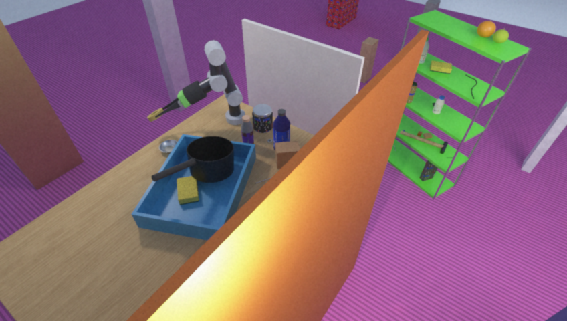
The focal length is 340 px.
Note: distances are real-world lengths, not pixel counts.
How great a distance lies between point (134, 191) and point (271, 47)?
0.873m

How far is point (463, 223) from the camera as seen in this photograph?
2136mm

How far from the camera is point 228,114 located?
150.4 centimetres

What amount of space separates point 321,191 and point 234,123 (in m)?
0.837

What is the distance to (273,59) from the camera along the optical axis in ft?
5.245

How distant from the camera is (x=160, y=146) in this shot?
4.530 ft

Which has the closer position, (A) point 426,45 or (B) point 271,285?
(B) point 271,285

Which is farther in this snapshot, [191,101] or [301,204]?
[191,101]

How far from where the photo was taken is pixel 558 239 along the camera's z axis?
2.056 meters

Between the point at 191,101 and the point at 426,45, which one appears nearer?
the point at 191,101

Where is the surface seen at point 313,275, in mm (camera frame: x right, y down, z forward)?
(98, 370, 1078)

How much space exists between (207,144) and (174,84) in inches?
65.74

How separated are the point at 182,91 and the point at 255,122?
0.323 metres

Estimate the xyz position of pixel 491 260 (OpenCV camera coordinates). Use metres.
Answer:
(1.206, 0.581, 1.953)

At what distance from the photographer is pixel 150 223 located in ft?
3.566

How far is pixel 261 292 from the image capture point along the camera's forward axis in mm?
701

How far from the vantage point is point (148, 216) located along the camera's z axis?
1.064 metres
